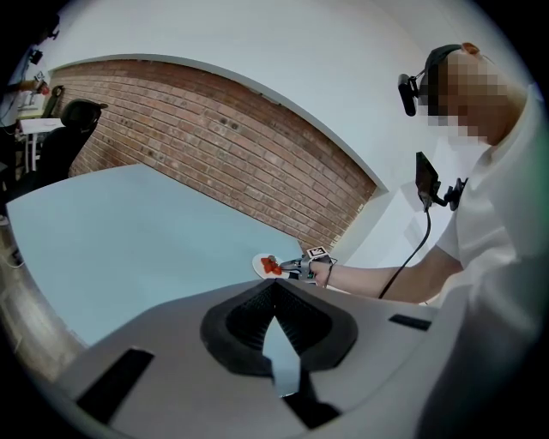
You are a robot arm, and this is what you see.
I want to know how far the plate seen at column 260, row 266 is from the camera. Roughly is fine. Reply in plain English.
The plate seen at column 260, row 266 appears at a camera distance of 0.47 m.
I want to know how far pixel column 378, row 228 is from the camera. Roughly is fine. Reply in plain English.
Pixel column 378, row 228 appears at a camera distance of 0.78 m.
I want to know how far pixel column 356, row 157 is from the camera. Roughly is fine. Reply in plain English.
Pixel column 356, row 157 appears at a camera distance of 0.64 m.
I want to know how far pixel column 208, row 165 is from the camera. Roughly is fine. Reply in plain English.
Pixel column 208, row 165 appears at a camera distance of 0.67 m.
